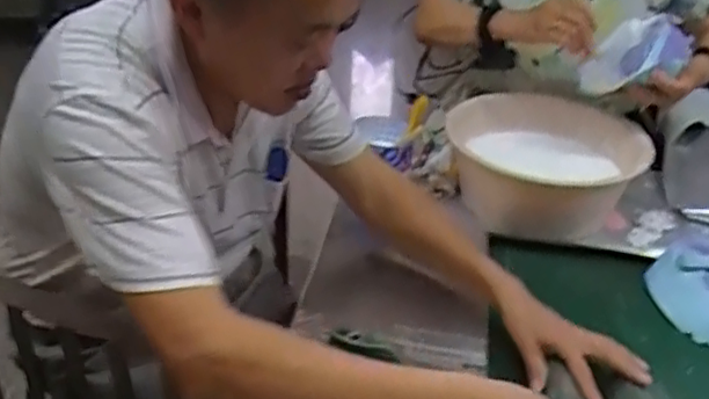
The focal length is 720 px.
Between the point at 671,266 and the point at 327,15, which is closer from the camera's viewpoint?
the point at 327,15

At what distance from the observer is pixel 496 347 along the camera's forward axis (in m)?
1.05

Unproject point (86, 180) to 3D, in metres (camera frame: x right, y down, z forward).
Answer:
(-0.247, -0.018, 0.666)

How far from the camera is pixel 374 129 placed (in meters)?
1.14

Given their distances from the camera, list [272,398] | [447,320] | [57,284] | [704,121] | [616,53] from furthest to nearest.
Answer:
[704,121] > [616,53] > [447,320] > [57,284] > [272,398]

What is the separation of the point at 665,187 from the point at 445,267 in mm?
493

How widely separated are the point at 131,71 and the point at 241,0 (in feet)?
0.41

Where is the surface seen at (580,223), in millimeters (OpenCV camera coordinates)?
(342, 36, 1093)

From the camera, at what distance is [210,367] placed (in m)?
0.64

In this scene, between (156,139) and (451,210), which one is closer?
(156,139)

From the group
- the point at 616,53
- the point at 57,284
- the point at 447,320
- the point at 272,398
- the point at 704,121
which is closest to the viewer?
the point at 272,398

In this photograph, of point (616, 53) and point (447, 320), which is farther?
point (616, 53)

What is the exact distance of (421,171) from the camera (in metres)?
1.20

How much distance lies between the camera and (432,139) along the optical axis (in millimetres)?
1343

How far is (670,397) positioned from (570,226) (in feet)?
0.98

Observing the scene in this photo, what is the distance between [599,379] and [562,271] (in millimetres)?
248

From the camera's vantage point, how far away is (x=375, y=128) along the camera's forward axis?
1.14m

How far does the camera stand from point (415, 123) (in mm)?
1097

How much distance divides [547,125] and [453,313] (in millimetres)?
470

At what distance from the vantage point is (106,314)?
2.823 feet

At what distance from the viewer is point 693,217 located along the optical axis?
112.5cm

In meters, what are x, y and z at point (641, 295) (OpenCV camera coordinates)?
(0.402, 0.134, 1.015)

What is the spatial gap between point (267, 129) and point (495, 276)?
0.34 meters
